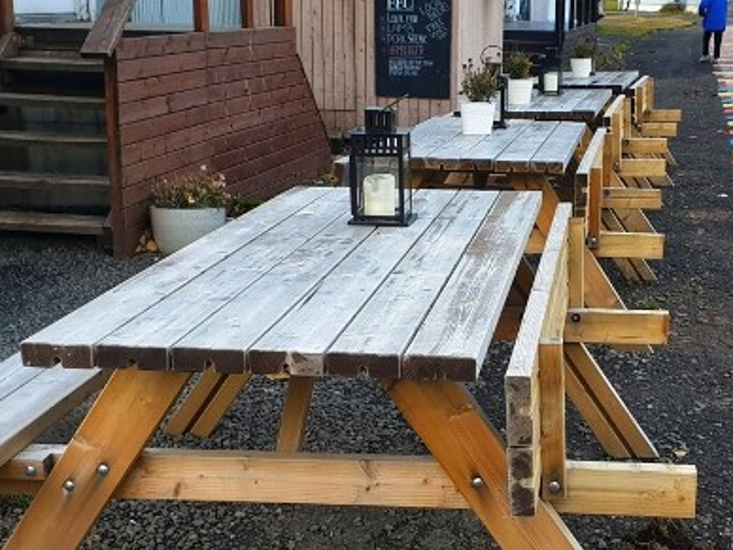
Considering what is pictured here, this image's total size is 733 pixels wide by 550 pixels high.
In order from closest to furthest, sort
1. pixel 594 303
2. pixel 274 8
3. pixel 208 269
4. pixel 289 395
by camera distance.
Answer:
pixel 208 269, pixel 289 395, pixel 594 303, pixel 274 8

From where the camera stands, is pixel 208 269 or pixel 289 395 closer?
pixel 208 269

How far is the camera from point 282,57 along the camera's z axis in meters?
9.26

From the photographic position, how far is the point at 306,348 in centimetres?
251

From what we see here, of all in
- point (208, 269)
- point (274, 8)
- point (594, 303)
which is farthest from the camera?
point (274, 8)

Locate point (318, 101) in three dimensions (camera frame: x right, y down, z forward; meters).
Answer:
(-0.43, -1.58, 11.41)

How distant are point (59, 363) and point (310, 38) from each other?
29.8ft

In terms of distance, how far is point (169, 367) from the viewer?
8.35ft

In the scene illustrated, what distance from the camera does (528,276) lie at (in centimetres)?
447

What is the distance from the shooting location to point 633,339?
3.82m

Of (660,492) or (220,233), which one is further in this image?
(220,233)

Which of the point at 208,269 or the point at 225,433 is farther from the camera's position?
the point at 225,433

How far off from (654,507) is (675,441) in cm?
164

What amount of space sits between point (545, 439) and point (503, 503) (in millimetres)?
237

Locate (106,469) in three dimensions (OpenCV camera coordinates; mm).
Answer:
(-592, 447, 2854)

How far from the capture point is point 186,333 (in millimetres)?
2649

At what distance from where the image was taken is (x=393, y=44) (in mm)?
11121

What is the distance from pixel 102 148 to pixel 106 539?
14.2ft

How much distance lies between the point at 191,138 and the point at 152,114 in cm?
55

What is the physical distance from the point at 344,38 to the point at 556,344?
8.76 meters

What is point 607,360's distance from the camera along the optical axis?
213 inches

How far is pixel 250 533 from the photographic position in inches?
146

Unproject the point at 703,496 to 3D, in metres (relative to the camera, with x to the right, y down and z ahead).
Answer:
(1.09, 0.72, 3.88)
